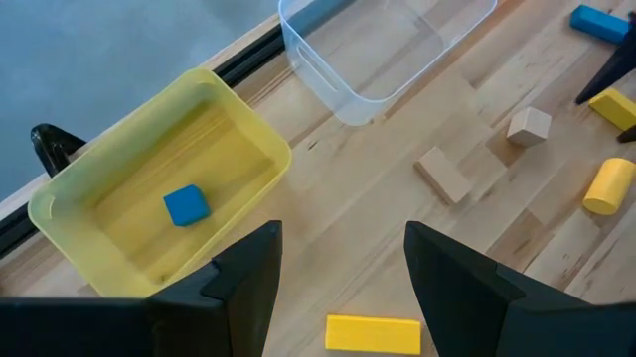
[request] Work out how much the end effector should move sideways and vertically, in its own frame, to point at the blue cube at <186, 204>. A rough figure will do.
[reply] Left: 13 cm / down: 6 cm.
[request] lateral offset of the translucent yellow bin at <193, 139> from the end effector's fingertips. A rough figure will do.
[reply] Left: 14 cm.
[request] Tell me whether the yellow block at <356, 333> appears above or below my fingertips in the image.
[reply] Below.
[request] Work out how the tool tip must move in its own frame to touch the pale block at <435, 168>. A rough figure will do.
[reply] Right: 11 cm / down: 5 cm / forward: 23 cm.
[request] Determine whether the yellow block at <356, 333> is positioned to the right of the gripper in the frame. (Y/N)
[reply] Y.
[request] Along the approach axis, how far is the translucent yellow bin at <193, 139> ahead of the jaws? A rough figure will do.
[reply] 23 cm.
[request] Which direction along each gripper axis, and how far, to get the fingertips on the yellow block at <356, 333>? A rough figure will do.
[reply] Right: 2 cm / down: 19 cm / forward: 14 cm.
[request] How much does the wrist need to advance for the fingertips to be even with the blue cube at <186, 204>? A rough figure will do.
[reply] 17 cm.
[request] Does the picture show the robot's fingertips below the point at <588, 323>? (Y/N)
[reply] N.
